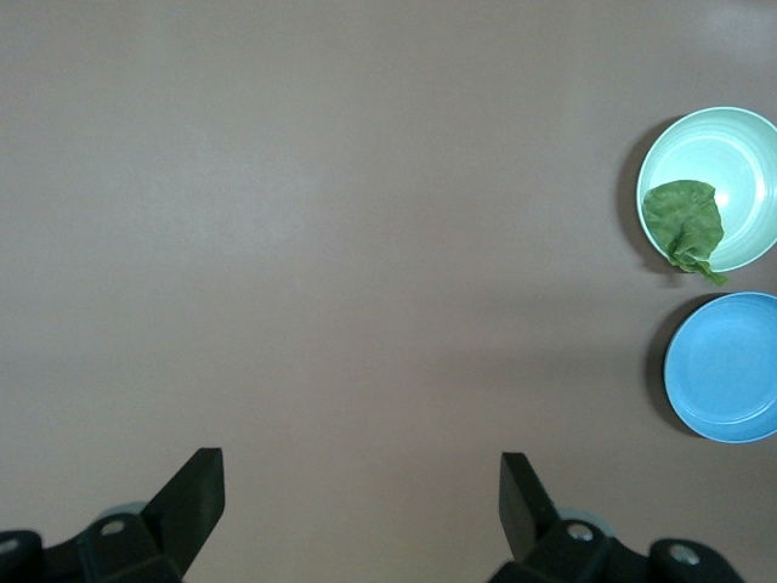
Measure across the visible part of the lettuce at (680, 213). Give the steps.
Actual size: about 11.7 cm
Edge pixels: (673, 181), (694, 271)
Size in pixels = sqrt((694 - 673)^2 + (271 - 181)^2) = 92 px
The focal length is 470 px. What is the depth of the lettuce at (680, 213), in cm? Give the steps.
Depth = focal length * actual size / size in pixels = 470 * 11.7 / 92 = 59.8 cm
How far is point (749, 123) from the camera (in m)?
0.567
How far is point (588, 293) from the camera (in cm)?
60.5
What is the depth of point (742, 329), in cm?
60.7
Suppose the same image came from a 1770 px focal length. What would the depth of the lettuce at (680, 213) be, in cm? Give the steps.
Depth = focal length * actual size / size in pixels = 1770 * 11.7 / 92 = 225.1 cm
